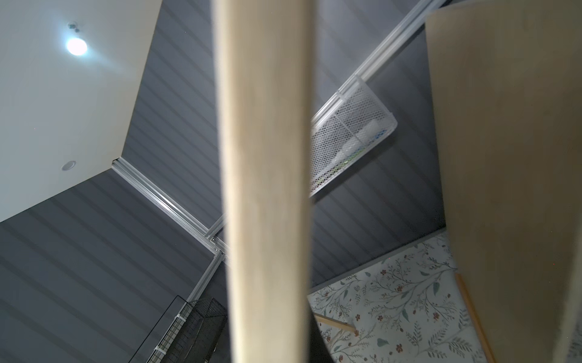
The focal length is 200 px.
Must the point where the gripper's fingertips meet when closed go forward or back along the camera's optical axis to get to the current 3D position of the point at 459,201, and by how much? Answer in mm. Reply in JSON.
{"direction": "forward", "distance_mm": 213}

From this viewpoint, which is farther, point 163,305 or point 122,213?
point 122,213

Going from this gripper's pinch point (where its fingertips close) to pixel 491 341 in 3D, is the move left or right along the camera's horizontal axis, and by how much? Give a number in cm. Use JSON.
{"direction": "right", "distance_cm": 31.7}

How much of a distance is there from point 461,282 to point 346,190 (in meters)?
0.309

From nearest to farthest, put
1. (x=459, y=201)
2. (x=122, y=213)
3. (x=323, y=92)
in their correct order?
(x=459, y=201) < (x=323, y=92) < (x=122, y=213)

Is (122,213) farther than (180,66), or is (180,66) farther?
(122,213)

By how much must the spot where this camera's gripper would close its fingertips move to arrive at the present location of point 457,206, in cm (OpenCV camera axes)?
(28.2, -0.8, 23.0)

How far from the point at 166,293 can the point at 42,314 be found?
0.284 m

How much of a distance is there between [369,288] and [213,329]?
0.489 meters

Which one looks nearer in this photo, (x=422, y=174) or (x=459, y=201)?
(x=459, y=201)

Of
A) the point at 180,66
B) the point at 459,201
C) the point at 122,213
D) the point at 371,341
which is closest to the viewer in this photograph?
the point at 371,341

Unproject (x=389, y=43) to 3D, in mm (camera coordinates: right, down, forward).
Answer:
(221, -259, 417)

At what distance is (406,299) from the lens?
1.714 feet

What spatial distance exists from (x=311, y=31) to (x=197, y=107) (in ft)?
2.132

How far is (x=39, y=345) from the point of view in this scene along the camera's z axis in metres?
0.486

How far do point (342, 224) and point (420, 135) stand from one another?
33.0cm

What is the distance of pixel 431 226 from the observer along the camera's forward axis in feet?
1.928

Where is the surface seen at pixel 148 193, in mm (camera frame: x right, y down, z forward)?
(-531, 58, 814)

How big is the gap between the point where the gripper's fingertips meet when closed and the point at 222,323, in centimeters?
65.7

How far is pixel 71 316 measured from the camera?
53.8 cm

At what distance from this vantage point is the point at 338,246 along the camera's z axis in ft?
2.375

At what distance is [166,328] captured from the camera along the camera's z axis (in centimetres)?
64.9

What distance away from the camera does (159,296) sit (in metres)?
0.682

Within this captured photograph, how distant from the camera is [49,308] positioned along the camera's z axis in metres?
0.523

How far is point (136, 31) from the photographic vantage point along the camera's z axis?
502 millimetres

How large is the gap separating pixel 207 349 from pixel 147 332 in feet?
0.682

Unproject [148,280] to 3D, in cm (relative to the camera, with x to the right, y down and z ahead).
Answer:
(-45.1, 32.2, 68.6)
